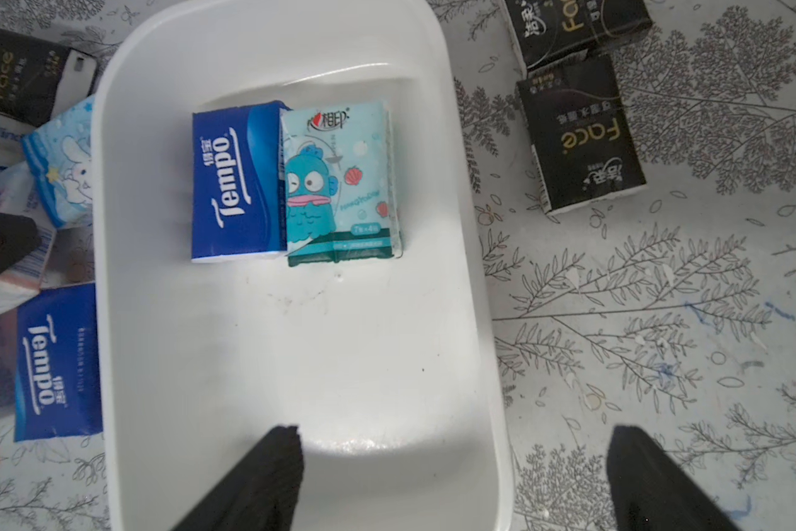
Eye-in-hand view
Prompt: what's the side-to-side gap from the fingers to the dark blue tempo packet at (58,408)
Give it in millimetres.
Response: left by 204 millimetres

Prompt: Distance from the end of the fingers to the teal fish packet at (340,201), please. Give it in millimetres.
Response: 130 millimetres

